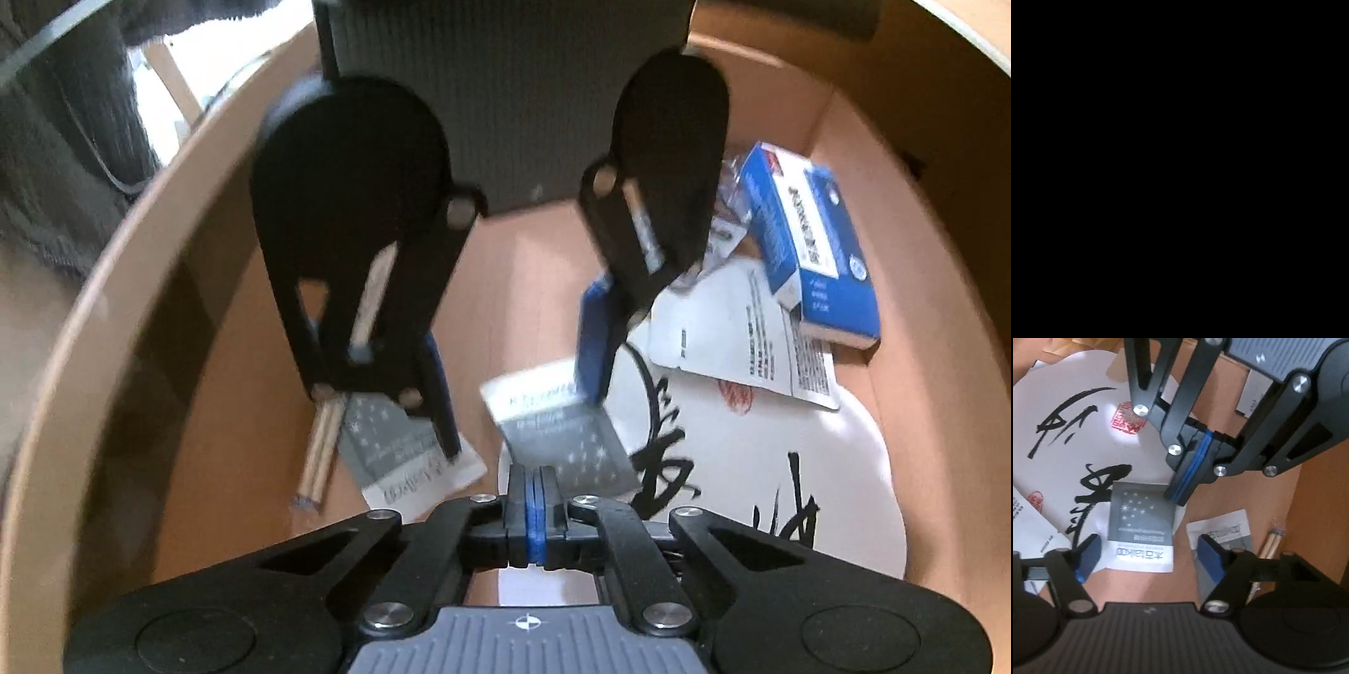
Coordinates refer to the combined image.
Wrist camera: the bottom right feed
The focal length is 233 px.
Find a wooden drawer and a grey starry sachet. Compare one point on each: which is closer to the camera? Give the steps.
Wooden drawer: pixel (1321, 513), depth: about 13.1 cm
Grey starry sachet: pixel (1142, 522), depth: about 18.1 cm
Comparison: 13.1 < 18.1
Answer: wooden drawer
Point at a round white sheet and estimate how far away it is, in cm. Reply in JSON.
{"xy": [1075, 423], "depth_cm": 20.0}
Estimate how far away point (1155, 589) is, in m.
0.173
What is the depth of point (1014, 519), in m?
0.178
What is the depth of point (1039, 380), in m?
0.210
